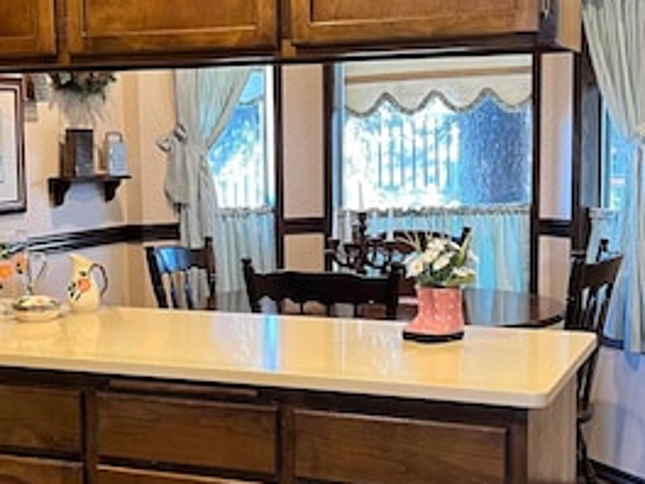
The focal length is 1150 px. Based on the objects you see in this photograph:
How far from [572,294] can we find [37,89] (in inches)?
85.4

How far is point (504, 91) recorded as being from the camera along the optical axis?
17.3 ft

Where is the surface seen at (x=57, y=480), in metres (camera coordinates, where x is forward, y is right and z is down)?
(2.61, -0.61, 0.55)

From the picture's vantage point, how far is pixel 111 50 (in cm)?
289

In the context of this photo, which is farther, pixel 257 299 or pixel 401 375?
pixel 257 299

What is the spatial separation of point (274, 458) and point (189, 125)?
317cm

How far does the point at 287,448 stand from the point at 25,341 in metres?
0.76

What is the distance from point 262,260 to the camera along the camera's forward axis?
5.61 m

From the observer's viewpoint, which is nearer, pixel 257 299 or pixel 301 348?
pixel 301 348

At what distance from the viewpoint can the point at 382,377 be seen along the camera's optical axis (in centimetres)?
231

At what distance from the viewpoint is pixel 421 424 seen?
229cm

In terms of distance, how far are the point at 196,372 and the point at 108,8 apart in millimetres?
1008

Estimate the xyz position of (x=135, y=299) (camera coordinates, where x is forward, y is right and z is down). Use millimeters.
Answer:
(5299, -868, 266)

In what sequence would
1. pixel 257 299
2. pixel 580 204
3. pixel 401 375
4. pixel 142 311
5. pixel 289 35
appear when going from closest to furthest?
pixel 401 375 → pixel 289 35 → pixel 142 311 → pixel 257 299 → pixel 580 204

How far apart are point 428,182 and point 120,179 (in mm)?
1453

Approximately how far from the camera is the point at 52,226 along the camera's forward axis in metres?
4.66

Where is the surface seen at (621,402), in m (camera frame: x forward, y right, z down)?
(4.69, 1.19, 0.64)

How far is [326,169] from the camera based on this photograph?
5570 millimetres

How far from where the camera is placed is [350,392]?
2.32 metres

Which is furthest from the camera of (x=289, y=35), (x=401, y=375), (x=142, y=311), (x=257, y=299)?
(x=257, y=299)

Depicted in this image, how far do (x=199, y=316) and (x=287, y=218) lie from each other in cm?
244

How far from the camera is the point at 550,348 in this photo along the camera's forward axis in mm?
2606
